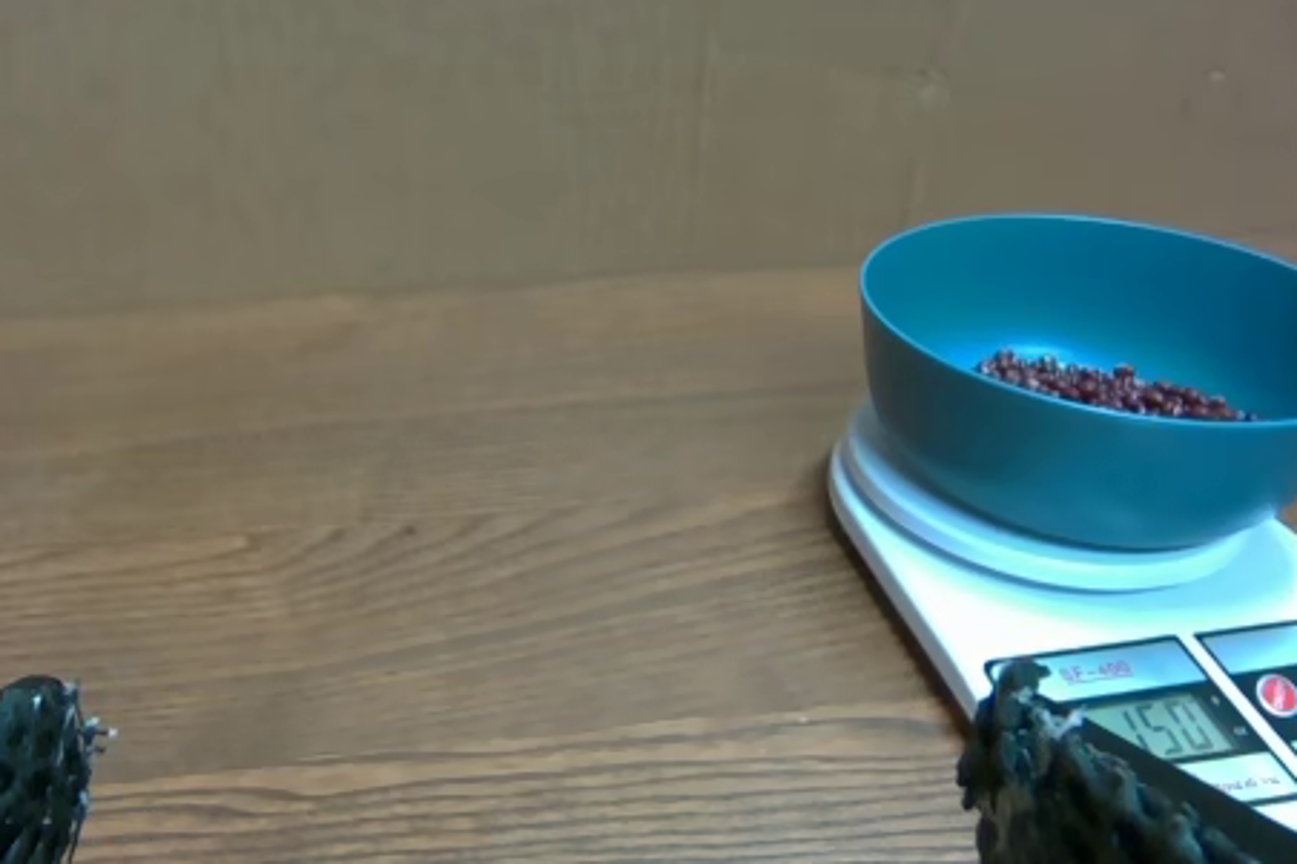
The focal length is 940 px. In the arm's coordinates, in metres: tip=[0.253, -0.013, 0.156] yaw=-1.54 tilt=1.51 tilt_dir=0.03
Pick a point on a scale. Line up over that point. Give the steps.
Scale: at (1226, 716)
Spot straight below the gripper: below the image
Error right in the image ≈ 0.205 m
Error up in the image ≈ 0.131 m
Image right, in the arm's axes = (cos(yaw), sin(yaw)) = (cos(-1.54), sin(-1.54)) = (0.031, -1.000)
Image up, in the arm's axes = (-sin(yaw), cos(yaw)) = (1.000, 0.031)
Move = error right × image right + error up × image up = 0.205 × (0.031, -1.000) + 0.131 × (1.000, 0.031) = (0.137, -0.201) m
Goal = tip + move = (0.253, -0.013) + (0.137, -0.201) = (0.390, -0.214) m
Distance to move = √(0.137² + (-0.201)²) = 0.243 m
Lined up before moving (within 0.02 m)? 0.243 ≥ 0.02, so no
